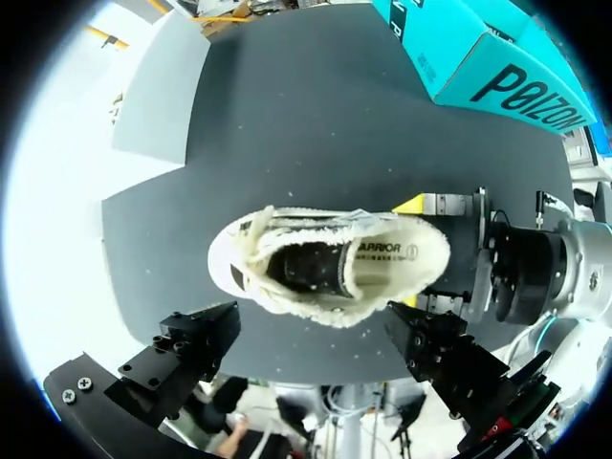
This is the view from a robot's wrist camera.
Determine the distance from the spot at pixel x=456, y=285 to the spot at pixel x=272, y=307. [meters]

0.230 meters.

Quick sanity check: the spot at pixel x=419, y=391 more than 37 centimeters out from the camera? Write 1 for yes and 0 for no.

1

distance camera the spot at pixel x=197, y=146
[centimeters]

24.9 centimeters.

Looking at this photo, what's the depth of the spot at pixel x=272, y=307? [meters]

0.162 meters.

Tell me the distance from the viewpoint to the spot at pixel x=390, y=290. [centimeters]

18.1 centimeters.

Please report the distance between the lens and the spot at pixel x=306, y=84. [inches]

8.5 inches.

